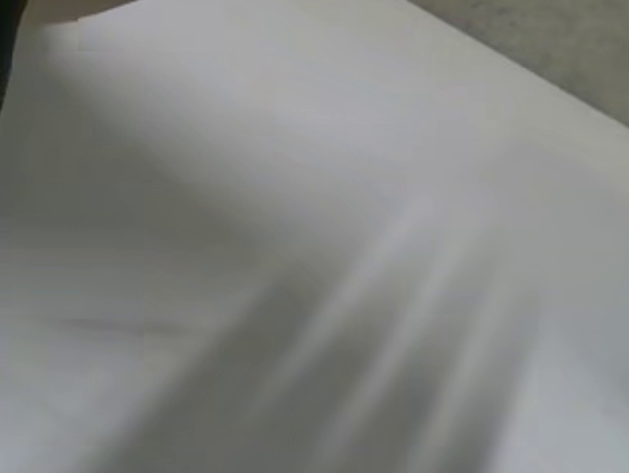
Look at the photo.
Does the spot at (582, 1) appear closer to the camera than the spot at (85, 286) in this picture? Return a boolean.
False
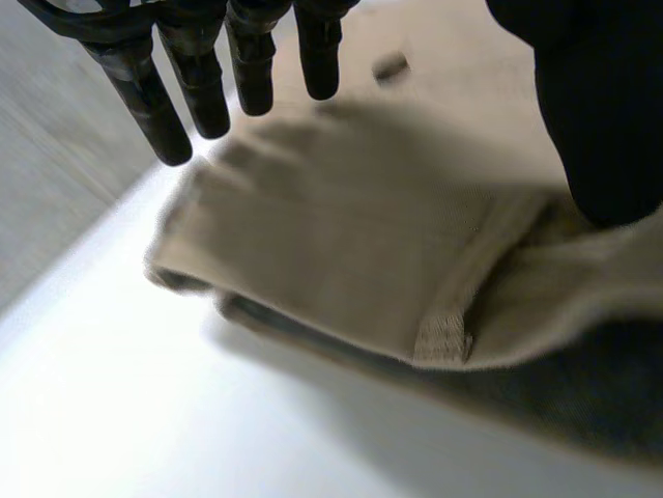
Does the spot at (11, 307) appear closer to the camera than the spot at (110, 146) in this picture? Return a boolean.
True
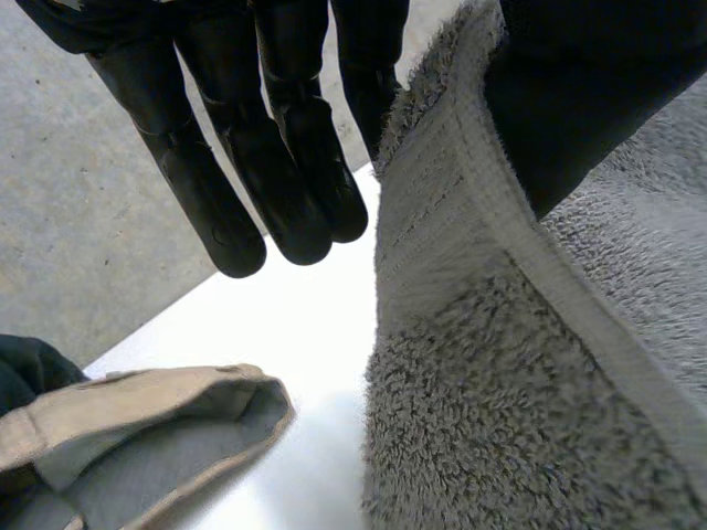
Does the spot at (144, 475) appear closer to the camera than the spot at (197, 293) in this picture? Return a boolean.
True
